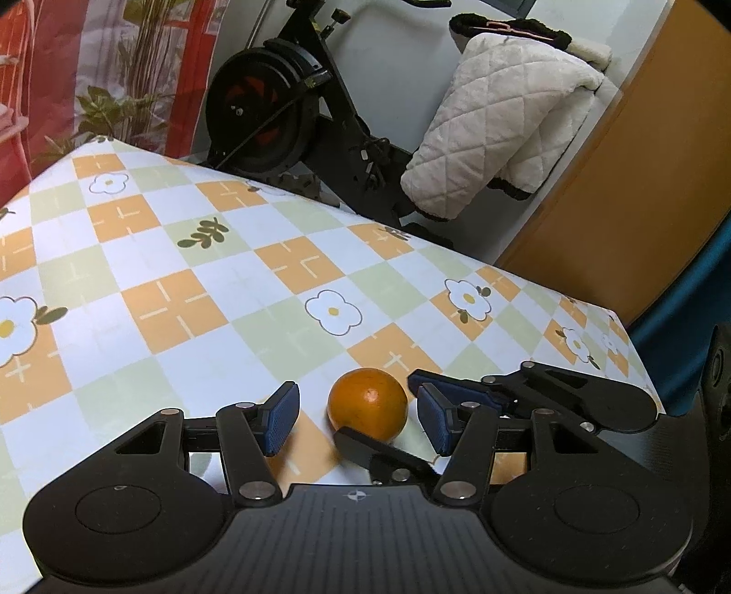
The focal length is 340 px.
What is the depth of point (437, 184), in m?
0.675
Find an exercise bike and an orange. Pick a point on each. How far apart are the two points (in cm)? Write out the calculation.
Exercise bike: pixel (265, 120), depth: about 93.5 cm
Orange: pixel (366, 400), depth: about 16.5 cm
Difference across the image: about 70.4 cm
Depth difference = 93.5 - 16.5 = 77.0 cm
Total distance = sqrt(difference across the image^2 + depth difference^2) = sqrt(70.4^2 + 77.0^2) = 104.3 cm
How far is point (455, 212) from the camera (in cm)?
73.5
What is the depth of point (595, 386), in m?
0.143
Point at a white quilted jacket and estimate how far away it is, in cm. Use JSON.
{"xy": [516, 102], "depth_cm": 52.7}
